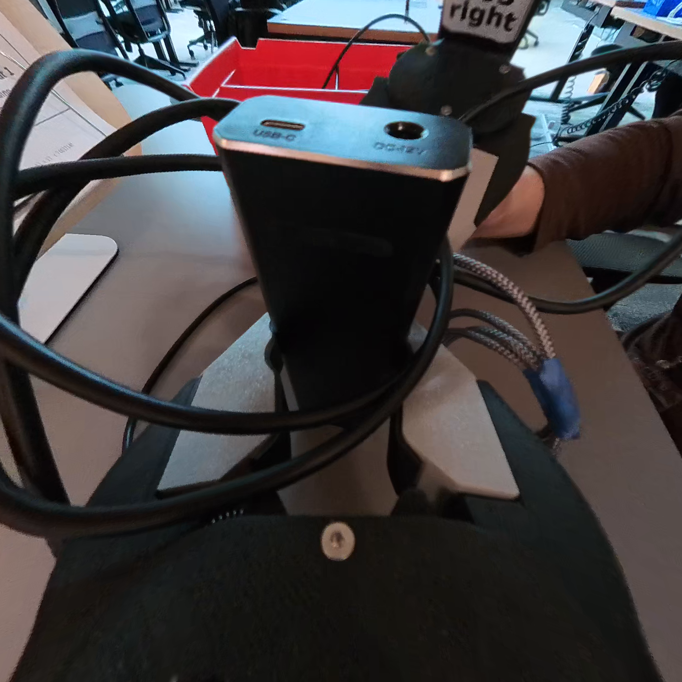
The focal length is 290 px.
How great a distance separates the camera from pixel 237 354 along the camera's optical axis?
4.01 inches

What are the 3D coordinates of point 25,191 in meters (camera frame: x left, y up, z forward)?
(0.069, 0.033, 0.063)

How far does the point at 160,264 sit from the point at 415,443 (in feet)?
0.98

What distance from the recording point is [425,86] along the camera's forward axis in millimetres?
151

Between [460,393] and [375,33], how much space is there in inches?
66.58

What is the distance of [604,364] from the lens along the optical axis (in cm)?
22.5

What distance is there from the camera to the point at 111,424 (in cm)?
18.7

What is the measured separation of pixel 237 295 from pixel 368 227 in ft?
0.71

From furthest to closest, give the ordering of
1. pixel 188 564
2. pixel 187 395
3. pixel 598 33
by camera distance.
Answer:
pixel 598 33
pixel 187 395
pixel 188 564

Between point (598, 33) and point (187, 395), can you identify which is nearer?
point (187, 395)

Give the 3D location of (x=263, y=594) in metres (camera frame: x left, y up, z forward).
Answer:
(0.012, -0.039, 0.044)

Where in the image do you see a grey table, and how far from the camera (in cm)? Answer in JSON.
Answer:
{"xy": [155, 228], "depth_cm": 31.0}

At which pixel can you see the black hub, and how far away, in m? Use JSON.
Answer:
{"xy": [344, 235], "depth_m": 0.067}

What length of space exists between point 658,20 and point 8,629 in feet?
9.09

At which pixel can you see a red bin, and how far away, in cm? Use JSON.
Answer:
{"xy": [295, 70], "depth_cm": 41.1}

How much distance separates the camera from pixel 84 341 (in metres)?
0.22

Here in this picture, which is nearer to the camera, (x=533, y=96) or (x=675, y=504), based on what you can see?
(x=675, y=504)

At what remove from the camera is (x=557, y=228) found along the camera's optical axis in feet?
0.95

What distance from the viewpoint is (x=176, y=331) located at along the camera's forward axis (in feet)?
0.76

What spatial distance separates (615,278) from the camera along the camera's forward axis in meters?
0.40
